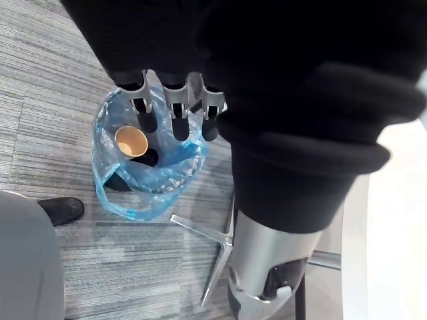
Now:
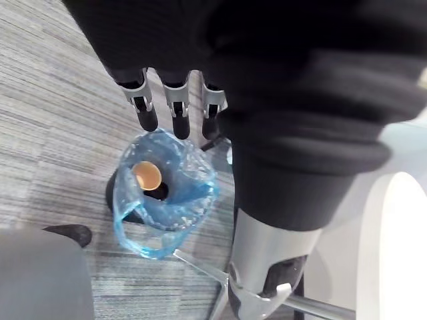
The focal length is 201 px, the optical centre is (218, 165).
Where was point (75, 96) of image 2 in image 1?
[44, 61]
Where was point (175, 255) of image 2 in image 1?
[172, 220]
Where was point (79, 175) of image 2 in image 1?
[62, 146]
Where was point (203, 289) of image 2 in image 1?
[203, 250]
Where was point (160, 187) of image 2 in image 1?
[149, 153]
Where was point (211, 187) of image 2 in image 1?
[198, 146]
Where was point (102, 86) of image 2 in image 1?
[73, 48]
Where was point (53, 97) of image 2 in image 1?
[21, 63]
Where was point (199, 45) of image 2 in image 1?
on the gripper
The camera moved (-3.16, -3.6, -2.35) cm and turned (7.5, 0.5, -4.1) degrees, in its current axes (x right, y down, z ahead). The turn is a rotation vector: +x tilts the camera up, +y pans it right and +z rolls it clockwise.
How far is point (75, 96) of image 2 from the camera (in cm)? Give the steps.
Same point in image 1: (44, 61)
Lens distortion: small
With the camera's turn undone = (44, 61) rotated by (-7.5, -0.5, 4.1) degrees = (58, 80)
Disparity in x = 58 − 75 = -17 px
Pixels from centre = 58 − 218 = -160 px
Depth = (focal length × move right − pixels from centre × move ahead) ÷ disparity = (201 × (-3.16) − (-160) × (-2.35)) ÷ (-17) = (-635.16 − 376) ÷ (-17) = -1011.16 ÷ (-17) = 59.5 cm
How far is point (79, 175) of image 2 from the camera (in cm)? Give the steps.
Same point in image 1: (62, 146)
Lens distortion: small
With the camera's turn undone = (62, 146) rotated by (-7.5, -0.5, 4.1) degrees = (61, 161)
Disparity in x = 61 − 79 = -18 px
Pixels from centre = 61 − 218 = -157 px
Depth = (focal length × move right − pixels from centre × move ahead) ÷ disparity = (201 × (-3.16) − (-157) × (-2.35)) ÷ (-18) = (-635.16 − 368.95) ÷ (-18) = -1004.11 ÷ (-18) = 55.8 cm
